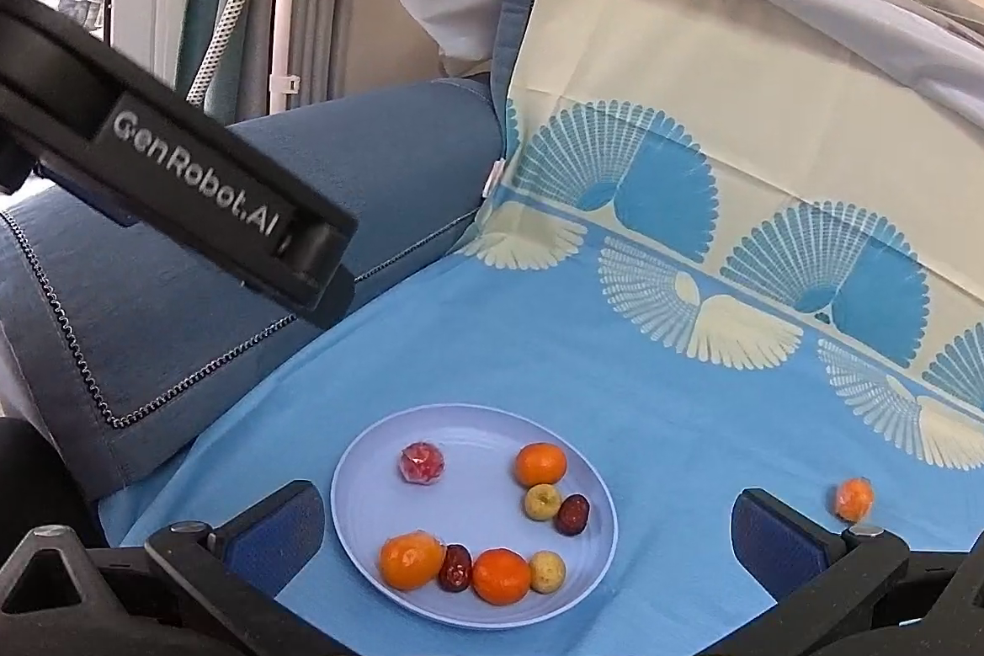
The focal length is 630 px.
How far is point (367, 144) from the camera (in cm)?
59.3
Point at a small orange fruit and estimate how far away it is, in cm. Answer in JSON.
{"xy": [502, 578], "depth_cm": 36.8}
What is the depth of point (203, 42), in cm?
83.7
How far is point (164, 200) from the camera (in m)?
0.095
